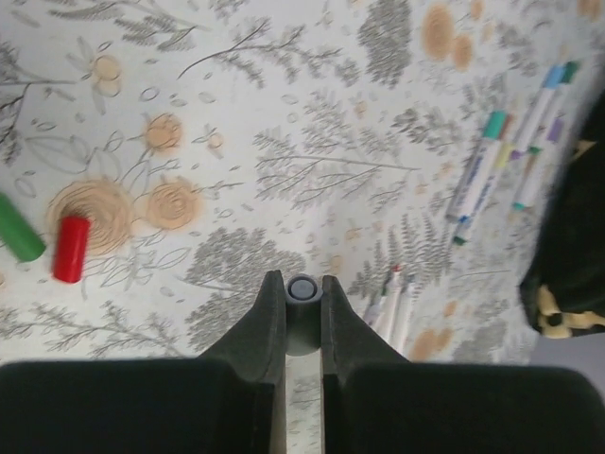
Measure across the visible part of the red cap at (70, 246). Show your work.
Actual size ~ 3.1 cm
Endpoints: (65, 281), (76, 216)
Size in the image = sqrt((76 - 65)**2 + (281 - 216)**2) = 66 px
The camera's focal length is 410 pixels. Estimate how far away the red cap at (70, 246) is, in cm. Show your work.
Distance from the camera = focal length * actual size / size in the image = 410 * 3.1 / 66 = 19.3 cm
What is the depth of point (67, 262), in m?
0.190
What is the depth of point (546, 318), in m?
0.610
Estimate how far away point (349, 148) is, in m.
0.297
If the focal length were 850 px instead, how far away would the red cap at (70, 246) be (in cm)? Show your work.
Distance from the camera = focal length * actual size / size in the image = 850 * 3.1 / 66 = 39.9 cm
